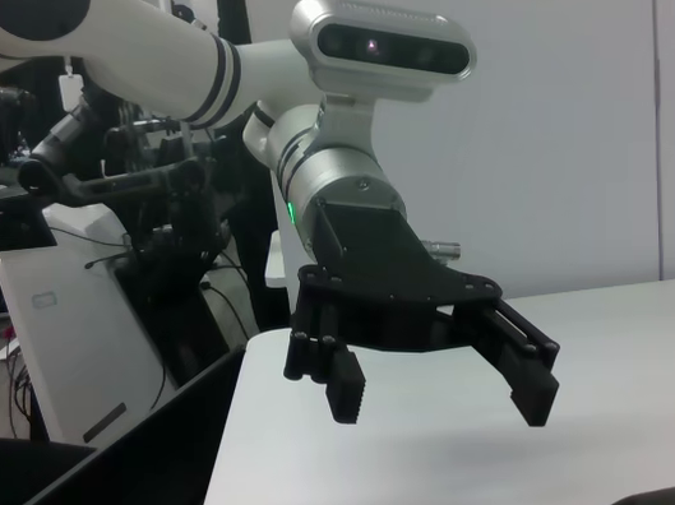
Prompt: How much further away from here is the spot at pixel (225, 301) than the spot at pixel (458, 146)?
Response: Around 126.2 cm, I think.

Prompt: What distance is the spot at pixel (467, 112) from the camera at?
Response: 78.3 cm from the camera.

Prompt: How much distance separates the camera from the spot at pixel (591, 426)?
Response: 52.4 cm.

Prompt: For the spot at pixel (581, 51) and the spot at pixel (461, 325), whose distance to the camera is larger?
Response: It's the spot at pixel (581, 51).

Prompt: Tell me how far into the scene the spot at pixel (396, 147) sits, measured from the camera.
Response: Close to 79.5 cm.

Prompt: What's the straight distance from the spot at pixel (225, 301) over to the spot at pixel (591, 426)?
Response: ~160.2 cm

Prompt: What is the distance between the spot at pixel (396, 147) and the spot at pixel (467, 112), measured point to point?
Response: Close to 8.0 cm.

